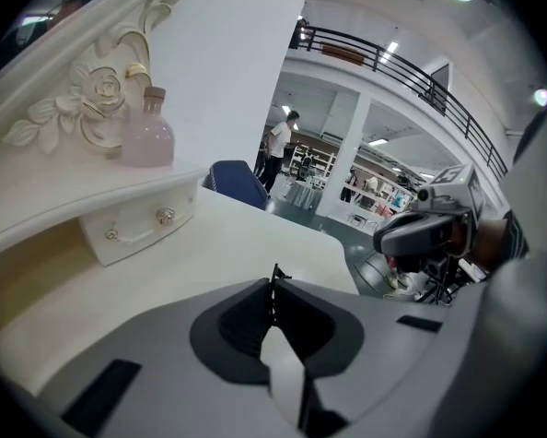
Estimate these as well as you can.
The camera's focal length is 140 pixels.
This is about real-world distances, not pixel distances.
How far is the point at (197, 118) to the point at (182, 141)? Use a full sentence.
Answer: A string stretched from the point at (197, 118) to the point at (182, 141) would measure 7.6 centimeters.
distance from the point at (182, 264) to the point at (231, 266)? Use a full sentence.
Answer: The distance from the point at (182, 264) to the point at (231, 266) is 6.2 centimeters.
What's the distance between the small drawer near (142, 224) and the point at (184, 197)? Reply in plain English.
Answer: Straight-line distance, the small drawer near (142, 224) to the point at (184, 197): 7.3 centimeters.
